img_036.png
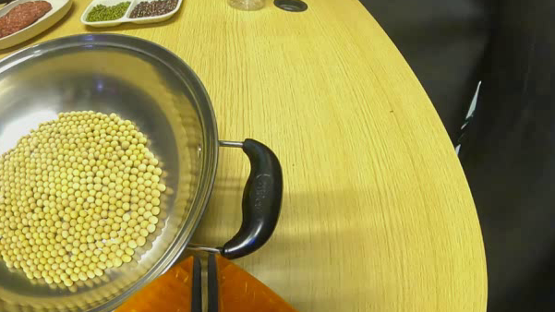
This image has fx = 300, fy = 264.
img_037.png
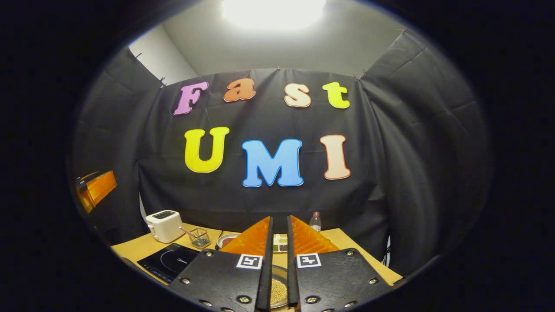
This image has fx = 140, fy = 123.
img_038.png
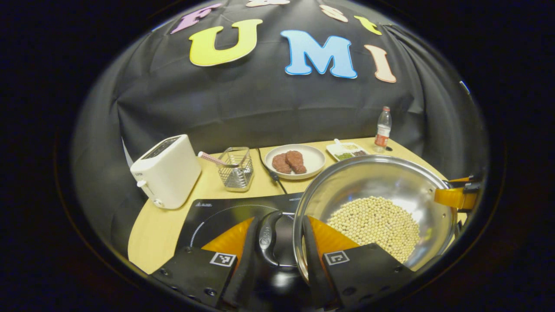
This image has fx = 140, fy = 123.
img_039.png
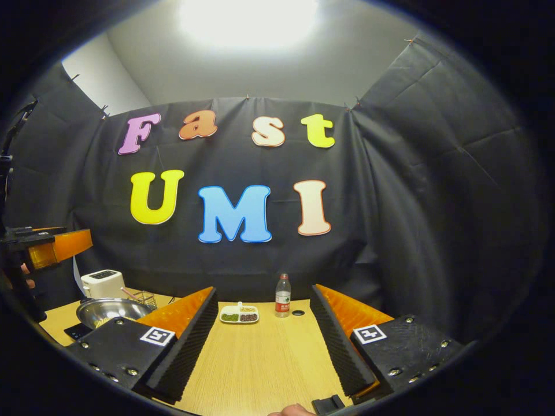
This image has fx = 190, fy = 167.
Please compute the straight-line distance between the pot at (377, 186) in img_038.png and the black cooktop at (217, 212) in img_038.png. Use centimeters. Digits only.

32.2

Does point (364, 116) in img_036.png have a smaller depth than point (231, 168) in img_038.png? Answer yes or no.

yes

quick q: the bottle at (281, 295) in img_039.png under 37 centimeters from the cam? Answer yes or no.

no

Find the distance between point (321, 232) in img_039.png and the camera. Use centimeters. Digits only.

88.3

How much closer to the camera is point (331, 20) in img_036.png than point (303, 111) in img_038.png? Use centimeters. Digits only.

16.6

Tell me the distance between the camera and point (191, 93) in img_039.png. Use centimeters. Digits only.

197.8

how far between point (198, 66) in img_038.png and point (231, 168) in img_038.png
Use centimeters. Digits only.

50.6

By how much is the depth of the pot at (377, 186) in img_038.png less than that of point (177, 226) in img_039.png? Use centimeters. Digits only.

60.1

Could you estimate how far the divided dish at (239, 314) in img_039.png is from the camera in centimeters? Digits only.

64.0

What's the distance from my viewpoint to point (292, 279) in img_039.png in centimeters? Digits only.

83.4

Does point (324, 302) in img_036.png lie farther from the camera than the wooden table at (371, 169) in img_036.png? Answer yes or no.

no

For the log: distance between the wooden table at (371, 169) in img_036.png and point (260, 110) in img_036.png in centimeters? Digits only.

12.2

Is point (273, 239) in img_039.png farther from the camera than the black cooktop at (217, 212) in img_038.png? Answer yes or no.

yes

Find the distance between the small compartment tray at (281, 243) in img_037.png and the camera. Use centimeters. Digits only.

61.9

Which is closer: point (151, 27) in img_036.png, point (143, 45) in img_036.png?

point (143, 45) in img_036.png

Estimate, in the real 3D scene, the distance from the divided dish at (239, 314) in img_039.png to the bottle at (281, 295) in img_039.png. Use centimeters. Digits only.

20.1

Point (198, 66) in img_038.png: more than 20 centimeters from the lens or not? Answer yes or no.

yes

